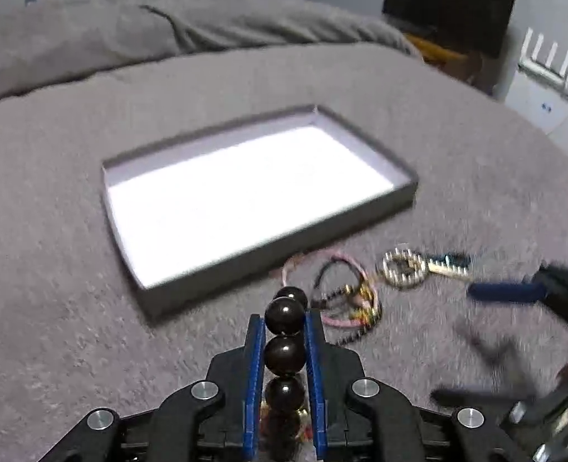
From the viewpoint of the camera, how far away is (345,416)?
6.7 cm

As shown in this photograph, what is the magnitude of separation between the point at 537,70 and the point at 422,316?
4.532 ft

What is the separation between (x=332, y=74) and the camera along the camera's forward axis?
25.80 inches

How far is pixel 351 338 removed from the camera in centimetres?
23.7

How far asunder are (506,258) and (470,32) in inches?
56.31

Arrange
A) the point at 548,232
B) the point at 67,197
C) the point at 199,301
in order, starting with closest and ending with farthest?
the point at 199,301 → the point at 67,197 → the point at 548,232

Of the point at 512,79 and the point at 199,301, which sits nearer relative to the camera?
the point at 199,301

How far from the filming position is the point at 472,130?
0.534 m

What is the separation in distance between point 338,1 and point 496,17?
127.2cm

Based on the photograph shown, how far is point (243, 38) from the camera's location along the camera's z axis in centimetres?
73.4

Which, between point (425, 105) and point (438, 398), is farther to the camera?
point (425, 105)

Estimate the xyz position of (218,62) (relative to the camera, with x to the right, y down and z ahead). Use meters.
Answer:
(-0.139, -0.358, 0.659)

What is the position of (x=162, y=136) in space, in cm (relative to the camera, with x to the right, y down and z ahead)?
(-16.2, -12.7, 42.6)

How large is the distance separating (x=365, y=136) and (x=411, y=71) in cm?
51.4

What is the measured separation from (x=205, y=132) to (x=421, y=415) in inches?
14.67

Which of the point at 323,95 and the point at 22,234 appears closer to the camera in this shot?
the point at 22,234

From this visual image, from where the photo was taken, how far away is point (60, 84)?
563 mm

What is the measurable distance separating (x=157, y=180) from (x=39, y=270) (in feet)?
0.528

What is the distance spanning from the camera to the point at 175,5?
0.680 m

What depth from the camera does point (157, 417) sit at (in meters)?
0.062

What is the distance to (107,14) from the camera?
64.2 cm

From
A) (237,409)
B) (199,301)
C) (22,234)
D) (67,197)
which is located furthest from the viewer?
(67,197)

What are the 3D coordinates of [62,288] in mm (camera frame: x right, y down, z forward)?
(-189, 48, 246)
